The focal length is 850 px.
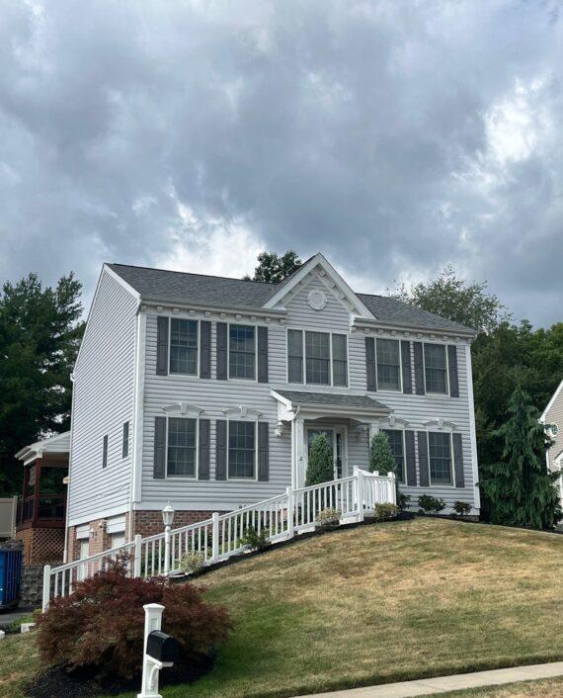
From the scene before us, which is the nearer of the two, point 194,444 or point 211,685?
point 211,685

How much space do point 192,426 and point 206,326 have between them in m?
2.89

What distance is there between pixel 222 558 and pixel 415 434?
929 centimetres

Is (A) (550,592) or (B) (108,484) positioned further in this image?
(B) (108,484)

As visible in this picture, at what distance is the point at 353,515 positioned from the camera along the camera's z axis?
66.0 ft

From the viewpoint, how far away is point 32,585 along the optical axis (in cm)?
2777

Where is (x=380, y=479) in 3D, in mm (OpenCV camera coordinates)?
(2406, 3148, 20703)

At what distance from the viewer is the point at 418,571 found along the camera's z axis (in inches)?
593

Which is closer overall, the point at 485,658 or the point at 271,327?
the point at 485,658

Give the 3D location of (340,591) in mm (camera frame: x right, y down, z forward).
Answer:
(986, 4070, 14336)

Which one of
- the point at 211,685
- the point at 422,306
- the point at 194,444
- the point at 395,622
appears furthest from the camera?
the point at 422,306

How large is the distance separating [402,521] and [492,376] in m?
23.6

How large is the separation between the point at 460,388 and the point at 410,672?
17.9 metres

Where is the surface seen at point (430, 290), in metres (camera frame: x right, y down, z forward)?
(8.58, -3.39, 49.31)

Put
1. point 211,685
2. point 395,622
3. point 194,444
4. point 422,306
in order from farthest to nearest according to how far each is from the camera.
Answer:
point 422,306 > point 194,444 > point 395,622 > point 211,685

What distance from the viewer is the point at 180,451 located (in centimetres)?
2295

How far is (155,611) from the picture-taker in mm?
8930

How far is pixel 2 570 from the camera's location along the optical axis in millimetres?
24109

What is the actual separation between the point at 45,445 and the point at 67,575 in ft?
24.9

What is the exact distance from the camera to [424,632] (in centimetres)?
1170

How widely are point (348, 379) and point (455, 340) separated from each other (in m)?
4.18

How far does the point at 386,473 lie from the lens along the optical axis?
2330cm

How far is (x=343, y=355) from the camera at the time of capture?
84.9 ft
